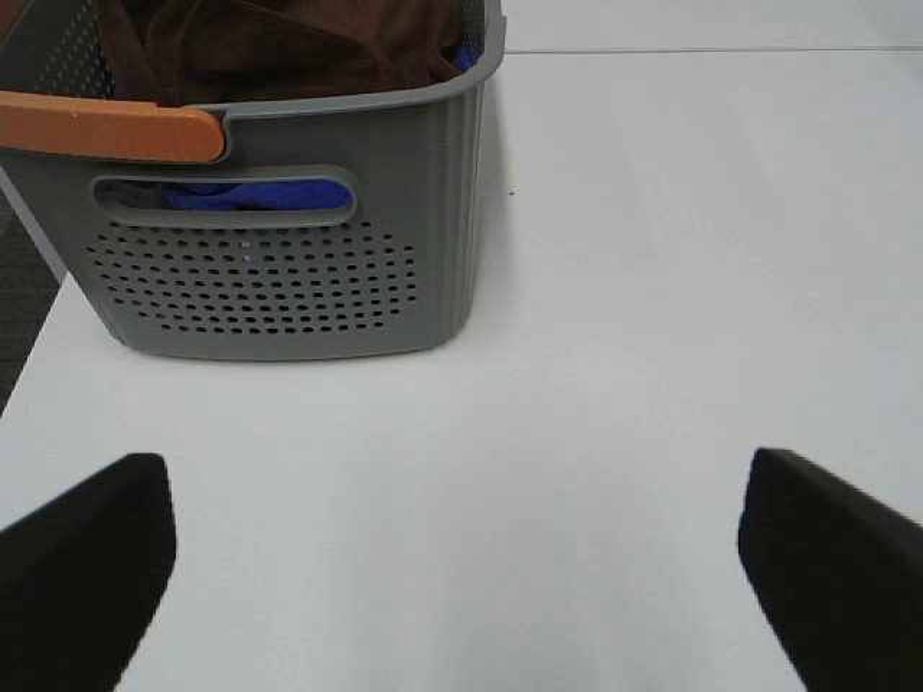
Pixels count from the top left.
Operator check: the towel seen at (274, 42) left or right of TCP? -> left
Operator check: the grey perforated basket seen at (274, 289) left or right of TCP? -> left
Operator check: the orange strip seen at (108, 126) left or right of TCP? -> left
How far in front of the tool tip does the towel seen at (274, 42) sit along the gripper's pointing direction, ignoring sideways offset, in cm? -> around 38.4 cm
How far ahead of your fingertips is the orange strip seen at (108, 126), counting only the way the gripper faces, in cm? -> around 20.3 cm
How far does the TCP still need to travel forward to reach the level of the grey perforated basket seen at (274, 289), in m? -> around 0.267 m
